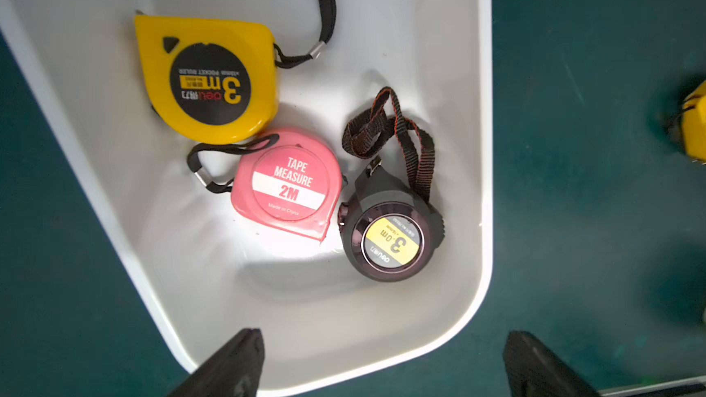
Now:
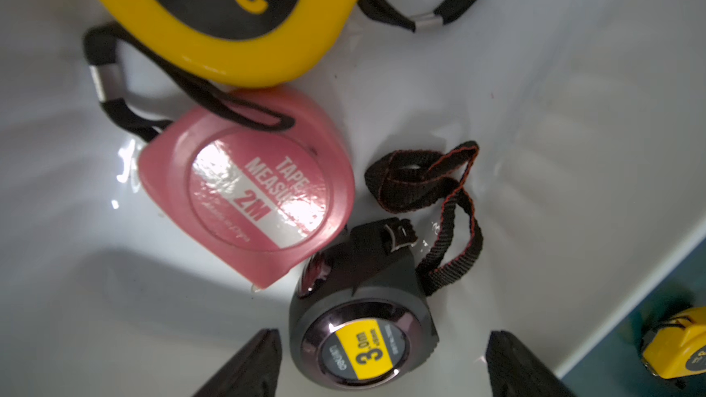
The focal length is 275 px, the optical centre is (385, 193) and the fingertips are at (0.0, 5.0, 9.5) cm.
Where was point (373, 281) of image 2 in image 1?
[364, 195]
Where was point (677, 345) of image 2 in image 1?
[701, 124]
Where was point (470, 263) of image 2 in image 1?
[432, 157]
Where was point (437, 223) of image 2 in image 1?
[400, 147]
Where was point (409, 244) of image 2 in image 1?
[378, 164]
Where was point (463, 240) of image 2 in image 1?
[419, 146]
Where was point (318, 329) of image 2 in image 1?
[355, 241]
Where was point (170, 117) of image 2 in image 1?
[233, 175]
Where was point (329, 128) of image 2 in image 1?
[302, 131]
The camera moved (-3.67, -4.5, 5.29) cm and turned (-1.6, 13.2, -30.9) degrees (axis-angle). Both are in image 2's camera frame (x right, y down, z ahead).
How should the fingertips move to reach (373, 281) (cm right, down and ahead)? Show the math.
Match in image 1: (364, 195)
Lens distortion: small
With the camera's turn undone = (364, 195) rotated by (1.6, -13.2, 30.9) degrees = (305, 159)
Disparity in y = 159 - 281 = -122 px
Pixels from centre = 159 - 193 = -34 px
Depth = (focal length · move down - pixels from centre · move ahead) / disparity = (275 · (-4.5) - (-34) · 5.29) / (-122) = (-1237.5 - (-179.86)) / (-122) = -1057.64 / (-122) = 8.7 cm
Right of the camera ≈ -0.4 cm
Down from the camera ≈ 2.6 cm
From the fingertips = (right, down, depth) - fingertips = (-0.4, 2.6, 8.7) - (0.0, 5.0, 9.5) = (-0.4, -2.4, -0.8) cm
Between the fingers? no
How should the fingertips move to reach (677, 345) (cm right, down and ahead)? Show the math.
Match in image 1: (701, 124)
Lens distortion: small
With the camera's turn undone = (701, 124) rotated by (1.6, -13.2, 30.9) degrees = (579, 255)
Disparity in x = 579 - 677 = -98 px
Pixels from centre = 579 - 385 = 194 px
Depth = (focal length · move right - pixels from centre · move ahead) / disparity = (275 · (-3.67) - 194 · 5.29) / (-98) = (-1009.25 - 1026.26) / (-98) = -2035.51 / (-98) = 20.8 cm
Right of the camera ≈ 22.2 cm
Down from the camera ≈ 10.9 cm
From the fingertips = (right, down, depth) - fingertips = (22.2, 10.9, 20.8) - (0.0, 5.0, 9.5) = (22.2, 5.9, 11.3) cm
Between the fingers? no
